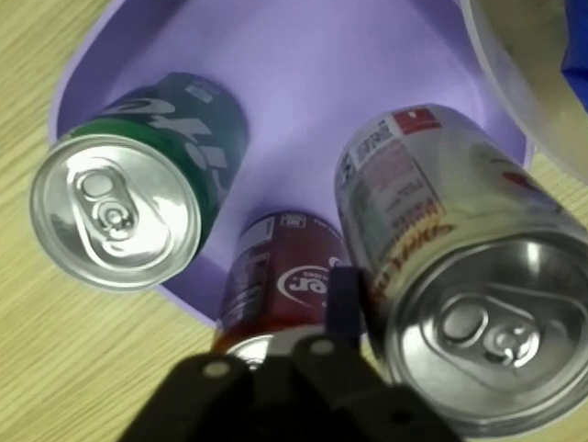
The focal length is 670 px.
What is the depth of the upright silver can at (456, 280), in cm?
14.8
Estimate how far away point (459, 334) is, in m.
0.14
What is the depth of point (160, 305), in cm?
34.7
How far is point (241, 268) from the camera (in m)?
0.28
